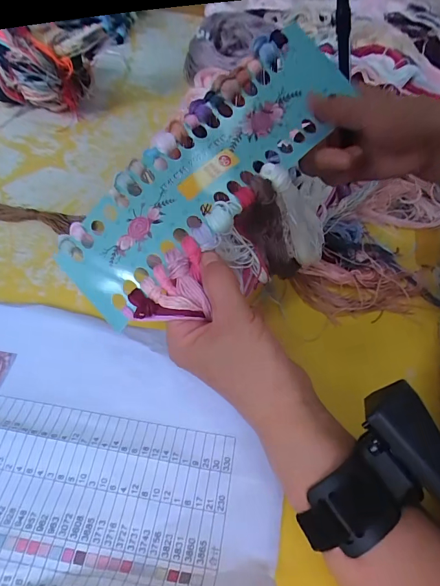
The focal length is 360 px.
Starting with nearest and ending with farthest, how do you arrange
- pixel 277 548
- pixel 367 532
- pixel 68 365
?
pixel 367 532
pixel 277 548
pixel 68 365

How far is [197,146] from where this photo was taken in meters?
0.266

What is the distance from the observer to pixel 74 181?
0.460m

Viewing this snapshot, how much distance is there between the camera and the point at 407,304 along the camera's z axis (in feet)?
1.172

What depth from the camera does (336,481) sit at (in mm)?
189

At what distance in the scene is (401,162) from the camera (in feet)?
1.001

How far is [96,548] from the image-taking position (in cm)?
22.3

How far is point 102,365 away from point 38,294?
10.6 cm

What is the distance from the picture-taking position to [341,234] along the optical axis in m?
0.397

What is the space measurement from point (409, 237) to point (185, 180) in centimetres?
30.2

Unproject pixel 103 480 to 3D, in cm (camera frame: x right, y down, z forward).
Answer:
(-7.9, 12.8, 24.6)

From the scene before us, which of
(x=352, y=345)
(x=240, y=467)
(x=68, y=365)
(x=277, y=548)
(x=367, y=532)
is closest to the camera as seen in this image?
(x=367, y=532)

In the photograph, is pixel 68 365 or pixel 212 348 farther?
pixel 68 365

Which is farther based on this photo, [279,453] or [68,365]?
[68,365]

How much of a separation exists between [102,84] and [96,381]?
614 millimetres

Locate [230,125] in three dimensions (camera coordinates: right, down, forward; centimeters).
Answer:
(0.8, -12.6, 27.2)

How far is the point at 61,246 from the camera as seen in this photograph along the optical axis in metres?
0.271

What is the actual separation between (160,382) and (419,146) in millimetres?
281

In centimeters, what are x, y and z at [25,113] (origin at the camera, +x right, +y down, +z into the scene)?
(-30.1, -27.8, 56.1)

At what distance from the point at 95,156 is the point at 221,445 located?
423mm

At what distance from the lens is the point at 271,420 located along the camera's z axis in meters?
0.209

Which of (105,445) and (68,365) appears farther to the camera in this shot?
(68,365)

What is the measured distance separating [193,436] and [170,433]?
1.8cm
